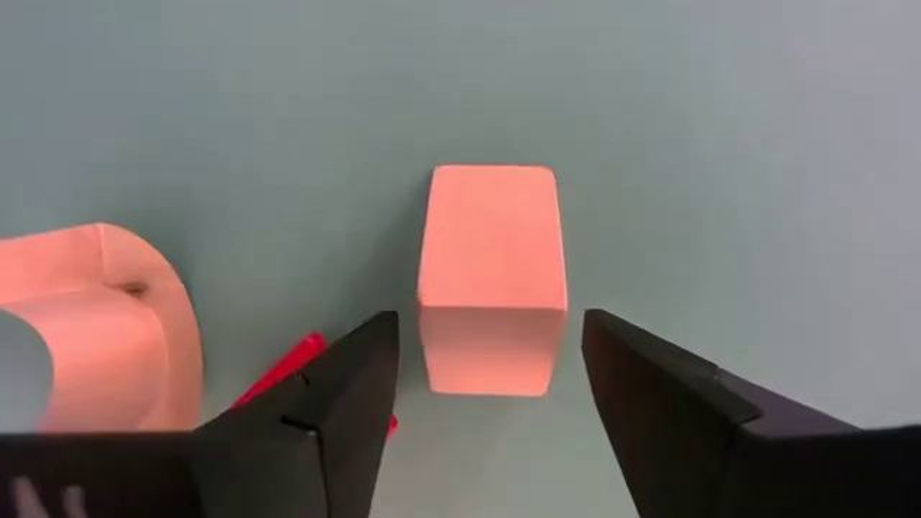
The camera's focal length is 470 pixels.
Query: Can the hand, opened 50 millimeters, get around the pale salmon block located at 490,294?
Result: Yes
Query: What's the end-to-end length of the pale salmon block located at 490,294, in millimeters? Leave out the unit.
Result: 52
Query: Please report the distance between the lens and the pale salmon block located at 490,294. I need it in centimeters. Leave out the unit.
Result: 8.6
